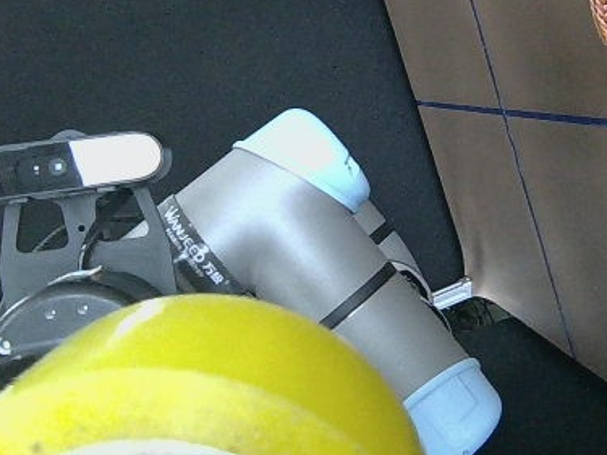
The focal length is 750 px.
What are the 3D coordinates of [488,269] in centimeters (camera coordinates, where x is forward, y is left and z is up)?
(138.6, -34.4, -7.9)

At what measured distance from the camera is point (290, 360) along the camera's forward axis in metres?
0.124

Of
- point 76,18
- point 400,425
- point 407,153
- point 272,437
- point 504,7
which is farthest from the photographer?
point 407,153

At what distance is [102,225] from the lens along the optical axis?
34.5 cm

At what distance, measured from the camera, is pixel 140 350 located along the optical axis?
0.115 m

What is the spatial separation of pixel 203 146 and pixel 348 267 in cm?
103.5

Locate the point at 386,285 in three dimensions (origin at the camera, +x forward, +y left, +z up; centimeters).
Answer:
(43.5, -4.8, -3.4)

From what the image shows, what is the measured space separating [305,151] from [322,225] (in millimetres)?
46

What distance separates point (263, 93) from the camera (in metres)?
1.418

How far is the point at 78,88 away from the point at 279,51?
372 mm

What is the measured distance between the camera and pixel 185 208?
1.433ft

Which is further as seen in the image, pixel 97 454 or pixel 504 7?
pixel 504 7

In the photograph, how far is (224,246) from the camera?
42.3cm

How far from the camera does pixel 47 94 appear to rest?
4.474 feet

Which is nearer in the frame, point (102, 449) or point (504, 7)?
point (102, 449)

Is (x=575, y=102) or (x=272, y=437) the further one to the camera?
(x=575, y=102)

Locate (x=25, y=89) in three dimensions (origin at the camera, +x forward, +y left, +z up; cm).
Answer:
(135.5, 49.7, 24.7)

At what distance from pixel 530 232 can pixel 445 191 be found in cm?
35.6

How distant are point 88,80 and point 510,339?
0.874m

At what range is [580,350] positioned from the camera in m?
1.103

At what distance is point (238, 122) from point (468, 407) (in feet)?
3.482

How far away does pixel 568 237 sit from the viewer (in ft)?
3.249

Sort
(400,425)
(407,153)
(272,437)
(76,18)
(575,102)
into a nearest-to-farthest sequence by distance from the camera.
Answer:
(272,437) < (400,425) < (575,102) < (76,18) < (407,153)
